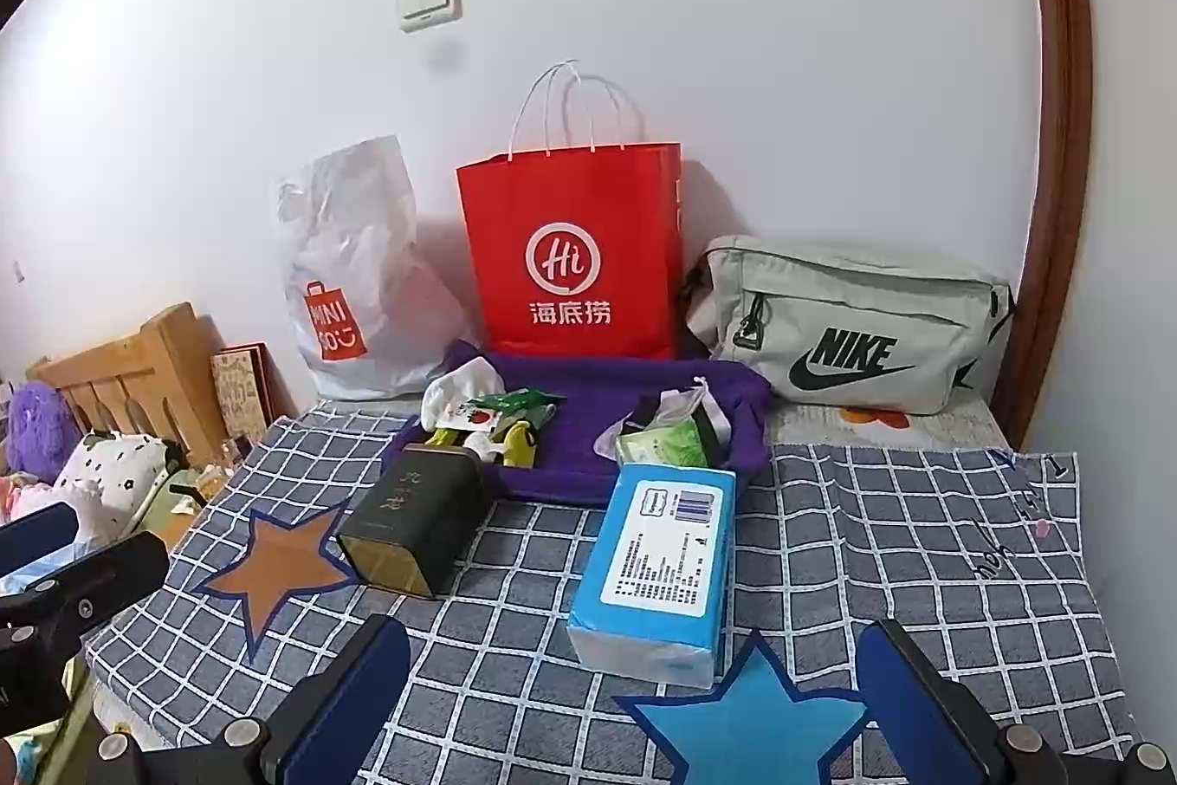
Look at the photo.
Prompt: Is the blue tissue pack more than 200 millimeters wide from edge to edge? Return JSON.
Response: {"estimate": false}

Prompt: Answer up or down. In the frame, which way is the blue tissue pack from the purple cloth tray @ (605, 389)? Return JSON.
Response: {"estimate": "down"}

Prompt: Relative to the camera, is the blue tissue pack closer or farther than the purple cloth tray @ (605, 389)? Return JSON.
Response: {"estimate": "closer"}

